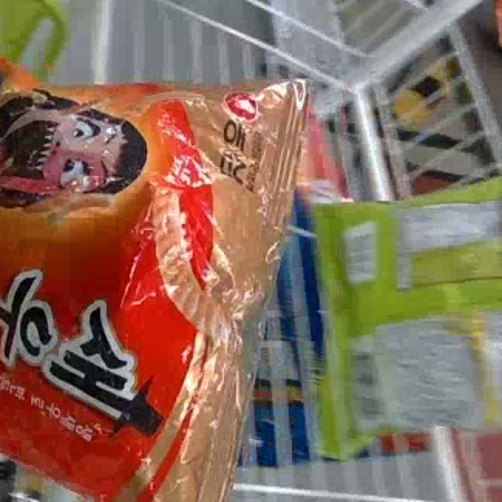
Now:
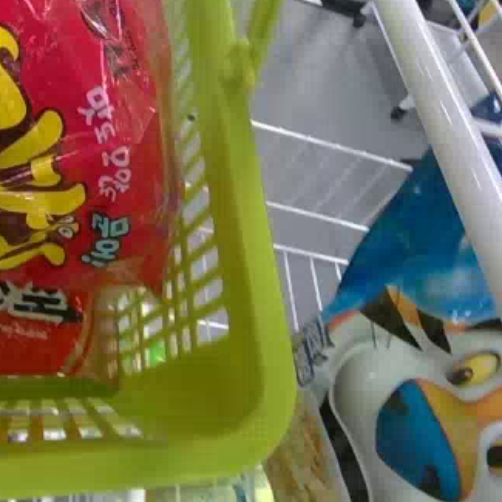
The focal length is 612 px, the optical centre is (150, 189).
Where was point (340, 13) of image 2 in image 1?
out of view
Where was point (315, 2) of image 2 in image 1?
out of view
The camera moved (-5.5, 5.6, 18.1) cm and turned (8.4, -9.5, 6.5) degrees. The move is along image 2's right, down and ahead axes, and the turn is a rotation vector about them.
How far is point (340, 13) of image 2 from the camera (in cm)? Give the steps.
In image 1: out of view, so can't triangulate
Depth ≈ 231.3 cm
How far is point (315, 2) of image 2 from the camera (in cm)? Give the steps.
In image 1: out of view, so can't triangulate
Depth ≈ 229.1 cm
